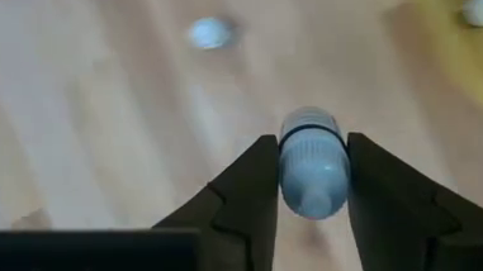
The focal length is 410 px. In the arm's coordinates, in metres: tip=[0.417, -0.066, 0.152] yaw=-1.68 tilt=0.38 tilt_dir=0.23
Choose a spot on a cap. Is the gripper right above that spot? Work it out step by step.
Cap: pixel (312, 196)
Going straight down, the gripper lands at: (316, 155)
Error right in the image ≈ 0.000 m
Error up in the image ≈ -0.007 m
Image right, in the arm's axes = (cos(yaw), sin(yaw)) = (cos(-1.68), sin(-1.68)) = (-0.109, -0.994)
Image up, in the arm's axes = (-sin(yaw), cos(yaw)) = (0.994, -0.109)
Move = error right · image right + error up · image up = 0.000 · (-0.109, -0.994) + (-0.007) · (0.994, -0.109) = (-0.007, 0.001) m
New position = tip + move = (0.417, -0.066) + (-0.007, 0.001) = (0.410, -0.065) m
Length of the move = √((-0.007)² + 0.001²) = 0.007 m
Lined up (within 0.02 m)? 0.007 < 0.02, so yes
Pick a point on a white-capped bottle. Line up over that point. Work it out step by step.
White-capped bottle: pixel (208, 33)
Going straight down, the gripper lands at: (316, 155)
Error right in the image ≈ -0.065 m
Error up in the image ≈ 0.047 m
Image right, in the arm's axes = (cos(yaw), sin(yaw)) = (cos(-1.68), sin(-1.68)) = (-0.109, -0.994)
Image up, in the arm's axes = (-sin(yaw), cos(yaw)) = (0.994, -0.109)
Move = error right · image right + error up · image up = -0.065 · (-0.109, -0.994) + 0.047 · (0.994, -0.109) = (0.054, 0.059) m
New position = tip + move = (0.417, -0.066) + (0.054, 0.059) = (0.471, -0.007) m
Length of the move = √(0.054² + 0.059²) = 0.080 m
Lined up before the move (within 0.02 m)? 0.080 ≥ 0.02, so no
